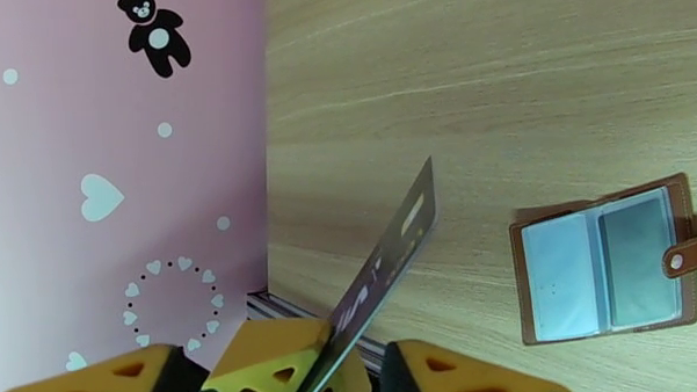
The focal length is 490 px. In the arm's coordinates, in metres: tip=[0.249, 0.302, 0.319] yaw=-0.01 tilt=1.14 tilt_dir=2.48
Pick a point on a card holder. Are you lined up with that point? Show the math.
Card holder: pixel (611, 263)
Going straight down, the gripper lands at: (671, 218)
Offset right in the image ≈ -0.048 m
Offset up in the image ≈ -0.031 m
Image right, in the arm's axes = (cos(yaw), sin(yaw)) = (cos(-0.01), sin(-0.01)) = (1.000, -0.010)
Image up, in the arm's axes = (-sin(yaw), cos(yaw)) = (0.010, 1.000)
Move = offset right * image right + offset up * image up = -0.048 * (1.000, -0.010) + (-0.031) * (0.010, 1.000) = (-0.048, -0.031) m
New position = tip + move = (0.249, 0.302) + (-0.048, -0.031) = (0.201, 0.271) m
Distance to move = sqrt((-0.048)^2 + (-0.031)^2) = 0.057 m
Lined up (within 0.02 m)? 0.057 >= 0.02, so no
